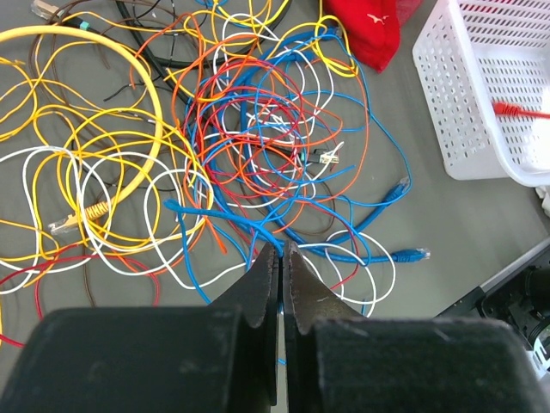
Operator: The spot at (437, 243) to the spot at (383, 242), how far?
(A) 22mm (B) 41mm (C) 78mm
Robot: (C) 78mm
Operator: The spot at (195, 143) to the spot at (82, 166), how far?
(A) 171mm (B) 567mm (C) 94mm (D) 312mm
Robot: (C) 94mm
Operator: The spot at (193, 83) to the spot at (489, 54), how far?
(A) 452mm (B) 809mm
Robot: (A) 452mm
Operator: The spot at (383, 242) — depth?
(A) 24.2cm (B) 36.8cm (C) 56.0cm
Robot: (B) 36.8cm
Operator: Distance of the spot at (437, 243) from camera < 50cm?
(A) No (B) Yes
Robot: (B) Yes
